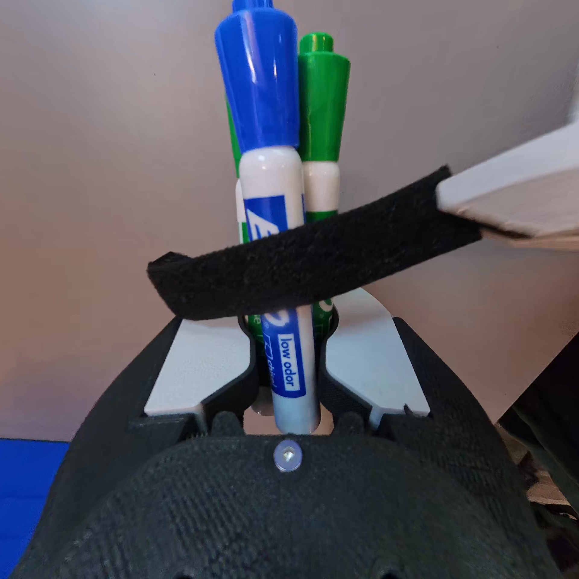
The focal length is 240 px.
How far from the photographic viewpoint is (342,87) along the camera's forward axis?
6.3 cm

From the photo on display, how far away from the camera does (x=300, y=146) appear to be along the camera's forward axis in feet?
0.22

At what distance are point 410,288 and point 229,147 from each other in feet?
0.57

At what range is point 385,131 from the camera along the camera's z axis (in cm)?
15.8

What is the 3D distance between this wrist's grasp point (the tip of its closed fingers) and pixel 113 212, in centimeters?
13.0

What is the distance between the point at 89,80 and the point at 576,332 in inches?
17.08

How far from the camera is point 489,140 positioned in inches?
6.42

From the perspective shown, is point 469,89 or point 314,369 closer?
point 314,369

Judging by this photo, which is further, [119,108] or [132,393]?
[119,108]

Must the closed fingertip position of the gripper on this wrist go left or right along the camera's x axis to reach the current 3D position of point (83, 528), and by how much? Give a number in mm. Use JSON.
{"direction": "left", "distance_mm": 34}

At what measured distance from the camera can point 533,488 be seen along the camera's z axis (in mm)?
1598

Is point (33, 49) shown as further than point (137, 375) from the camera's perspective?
Yes

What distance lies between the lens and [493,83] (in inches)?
5.92

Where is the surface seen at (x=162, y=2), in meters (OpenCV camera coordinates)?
(-0.066, -0.150, 0.127)

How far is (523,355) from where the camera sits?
0.799ft

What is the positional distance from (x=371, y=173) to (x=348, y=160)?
19mm

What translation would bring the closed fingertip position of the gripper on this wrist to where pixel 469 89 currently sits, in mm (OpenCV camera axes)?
(112, -115, 6)

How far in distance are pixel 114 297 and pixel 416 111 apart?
0.828 ft

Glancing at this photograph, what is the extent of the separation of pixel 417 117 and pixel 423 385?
0.552 ft

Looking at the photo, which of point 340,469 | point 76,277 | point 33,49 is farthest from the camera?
point 76,277

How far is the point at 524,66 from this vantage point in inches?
5.81

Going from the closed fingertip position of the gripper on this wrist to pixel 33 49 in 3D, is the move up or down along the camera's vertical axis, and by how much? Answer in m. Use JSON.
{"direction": "up", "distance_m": 0.121}

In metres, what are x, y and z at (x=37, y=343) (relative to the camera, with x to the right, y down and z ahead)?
(-0.212, 0.045, 0.204)

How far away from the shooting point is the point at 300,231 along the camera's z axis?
6.1cm

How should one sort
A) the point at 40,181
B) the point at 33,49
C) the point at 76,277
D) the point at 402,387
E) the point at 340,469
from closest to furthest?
the point at 340,469, the point at 402,387, the point at 33,49, the point at 40,181, the point at 76,277

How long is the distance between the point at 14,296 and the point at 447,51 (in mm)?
340

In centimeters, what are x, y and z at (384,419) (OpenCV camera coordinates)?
(2.4, 3.3, 6.2)
